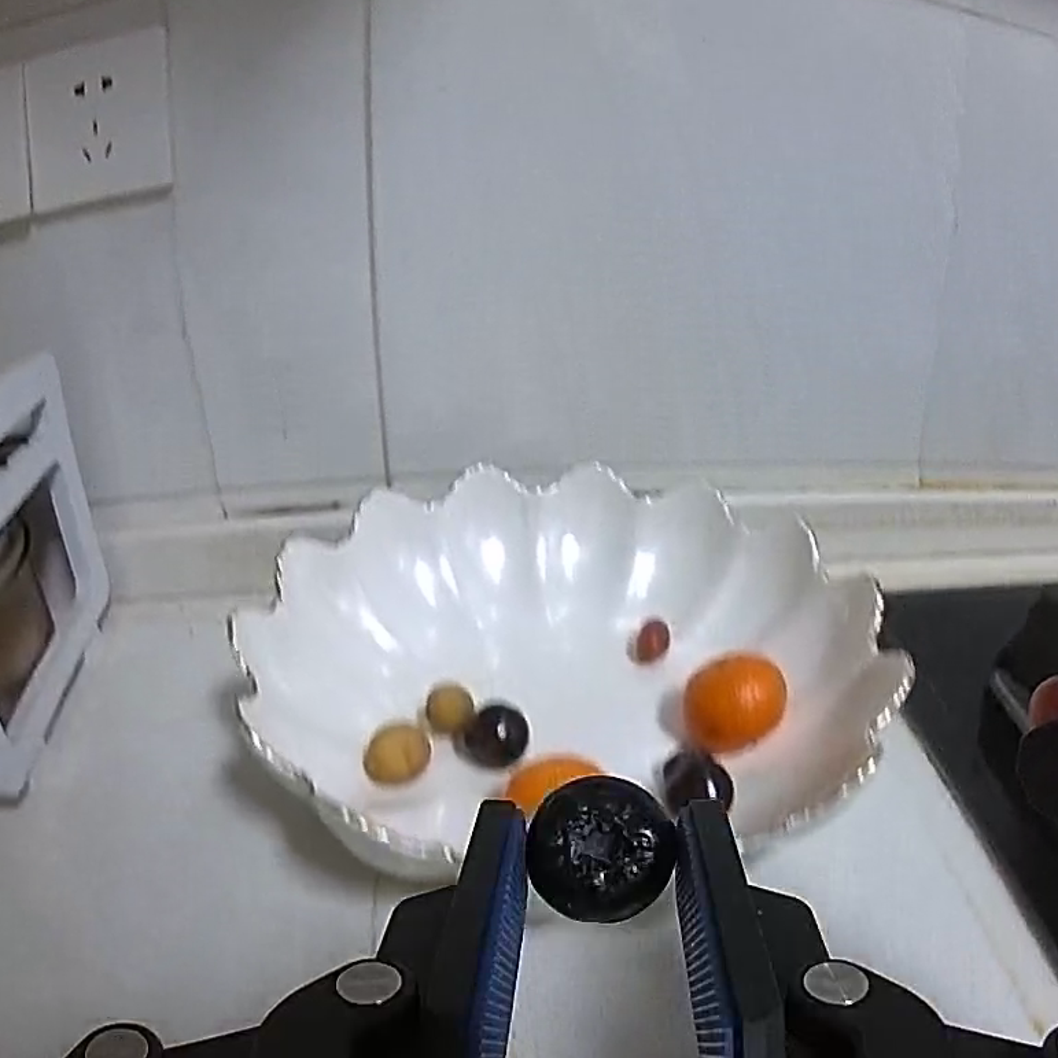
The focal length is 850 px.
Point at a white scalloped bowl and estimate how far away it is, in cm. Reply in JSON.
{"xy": [513, 590], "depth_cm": 45.2}
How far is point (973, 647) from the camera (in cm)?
45.4
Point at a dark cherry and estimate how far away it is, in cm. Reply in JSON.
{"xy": [689, 777], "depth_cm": 32.9}
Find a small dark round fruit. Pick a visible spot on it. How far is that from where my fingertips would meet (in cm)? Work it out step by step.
Where the fingertips would meet: at (597, 828), depth ≈ 13.1 cm
Small dark round fruit: at (597, 839), depth ≈ 11.8 cm
Ahead = object depth − fingertip depth = 11.8 − 13.1 = -1.3 cm
Right of the fingertips ≈ 0.0 cm
Down from the fingertips ≈ -0.2 cm
Distance = √(ahead² + right² + down²) = √((-1.3)² + 0.0² + (-0.2)²) = 1.3 cm
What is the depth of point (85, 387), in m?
0.41
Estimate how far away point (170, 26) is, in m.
0.31
